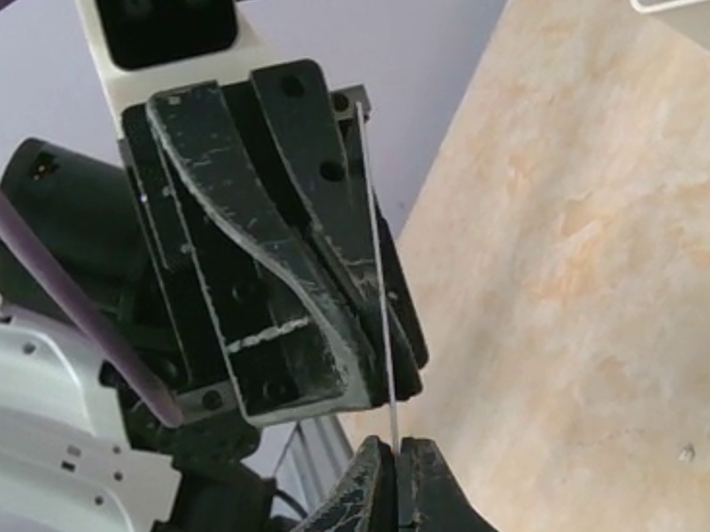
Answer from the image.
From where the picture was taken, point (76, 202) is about 31.8 cm away.
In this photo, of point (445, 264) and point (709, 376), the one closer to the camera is point (709, 376).
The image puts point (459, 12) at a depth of 83.3 cm.
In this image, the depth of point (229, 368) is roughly 24.4 cm.
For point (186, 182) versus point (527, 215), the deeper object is point (527, 215).
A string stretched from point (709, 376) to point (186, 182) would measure 22.3 cm.
